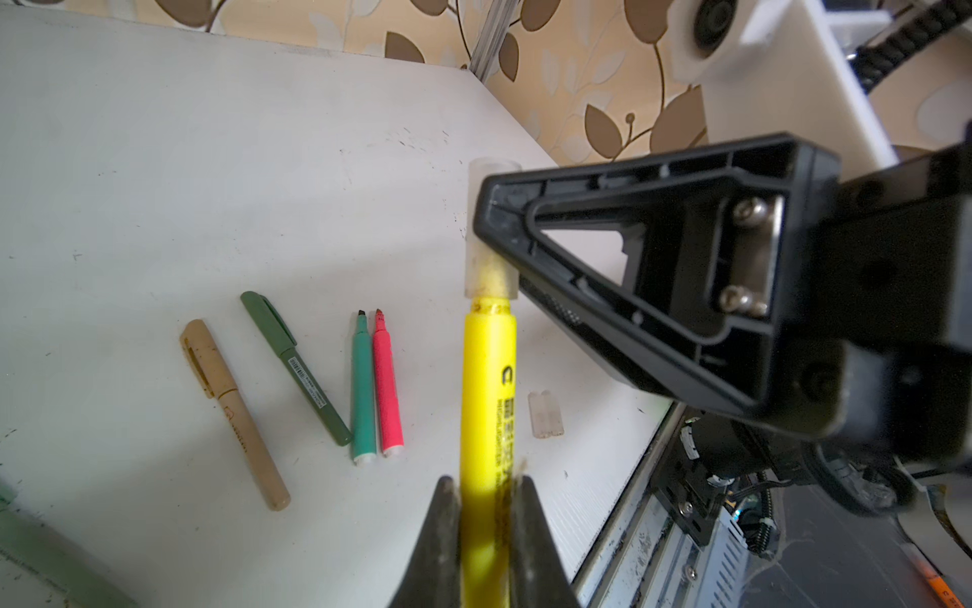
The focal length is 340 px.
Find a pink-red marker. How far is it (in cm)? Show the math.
Position in the image: (393, 442)
Endpoints: (377, 309), (393, 454)
Span in pixels = √((393 - 377)² + (454 - 309)²) = 146 px
Actual span ≈ 11.7 cm
Depth = focal length × actual span / span in pixels = 340 × 11.7 / 146 = 27.2 cm
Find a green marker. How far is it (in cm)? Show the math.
Position in the image: (362, 364)
Endpoints: (363, 311), (364, 463)
Span in pixels = √((364 - 363)² + (463 - 311)²) = 152 px
Actual span ≈ 11.7 cm
Depth = focal length × actual span / span in pixels = 340 × 11.7 / 152 = 26.2 cm
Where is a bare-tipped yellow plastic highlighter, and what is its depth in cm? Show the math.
Position in the image: (491, 277)
Endpoints: (462, 382), (514, 383)
Span in pixels = √((514 - 462)² + (383 - 382)²) = 52 px
Actual span ≈ 1.3 cm
Depth = focal length × actual span / span in pixels = 340 × 1.3 / 52 = 8.5 cm
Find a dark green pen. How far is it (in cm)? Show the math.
Position in the image: (265, 315)
Endpoints: (248, 291), (349, 442)
Span in pixels = √((349 - 248)² + (442 - 291)²) = 182 px
Actual span ≈ 13.6 cm
Depth = focal length × actual span / span in pixels = 340 × 13.6 / 182 = 25.4 cm
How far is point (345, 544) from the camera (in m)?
0.215
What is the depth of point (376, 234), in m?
0.368
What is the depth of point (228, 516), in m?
0.199
